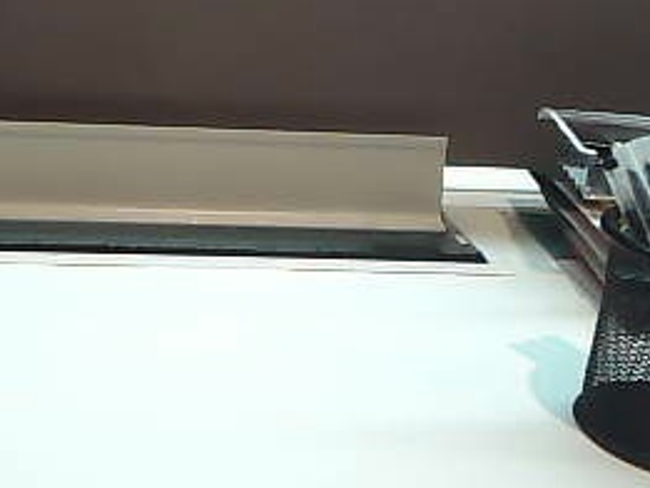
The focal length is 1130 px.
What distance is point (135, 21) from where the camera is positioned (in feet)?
2.466

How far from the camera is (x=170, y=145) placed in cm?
74.3

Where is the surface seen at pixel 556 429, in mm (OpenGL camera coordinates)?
(104, -84, -548)

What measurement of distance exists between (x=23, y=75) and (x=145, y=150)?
10.4 centimetres

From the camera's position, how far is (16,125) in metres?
0.715

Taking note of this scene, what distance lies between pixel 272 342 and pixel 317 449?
9.9 cm

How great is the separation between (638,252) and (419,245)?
0.790ft

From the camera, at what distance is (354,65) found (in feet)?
2.615

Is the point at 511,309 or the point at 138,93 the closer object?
the point at 511,309

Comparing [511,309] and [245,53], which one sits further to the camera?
[245,53]

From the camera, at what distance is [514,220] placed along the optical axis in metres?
0.807

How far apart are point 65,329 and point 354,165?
0.270 metres

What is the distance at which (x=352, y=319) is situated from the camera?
24.83 inches

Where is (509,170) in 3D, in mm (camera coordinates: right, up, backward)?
(143, 59, -910)

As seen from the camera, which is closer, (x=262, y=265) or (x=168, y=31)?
(x=262, y=265)

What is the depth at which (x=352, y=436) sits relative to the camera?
519mm

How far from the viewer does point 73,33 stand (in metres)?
0.748

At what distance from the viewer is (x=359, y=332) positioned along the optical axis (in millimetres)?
619

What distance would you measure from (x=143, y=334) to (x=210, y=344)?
0.036 meters

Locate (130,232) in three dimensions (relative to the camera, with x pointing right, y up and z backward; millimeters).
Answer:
(-123, 6, -710)

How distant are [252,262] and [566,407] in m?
0.205
